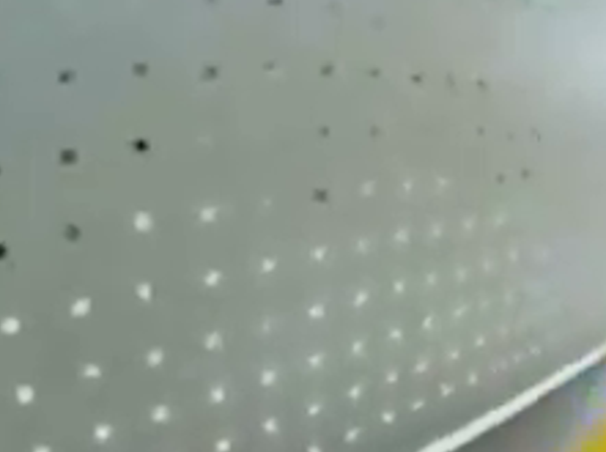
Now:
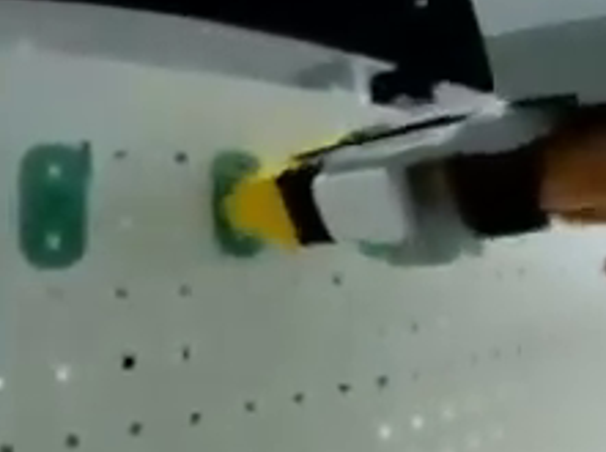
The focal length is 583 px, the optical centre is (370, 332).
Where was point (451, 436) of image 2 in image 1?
[477, 161]
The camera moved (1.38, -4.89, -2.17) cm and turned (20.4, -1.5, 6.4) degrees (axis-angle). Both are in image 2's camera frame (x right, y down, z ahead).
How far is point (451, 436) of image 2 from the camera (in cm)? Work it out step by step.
Match in image 1: (477, 161)
Lens distortion: too large to triangulate
Estimated depth: about 33.4 cm
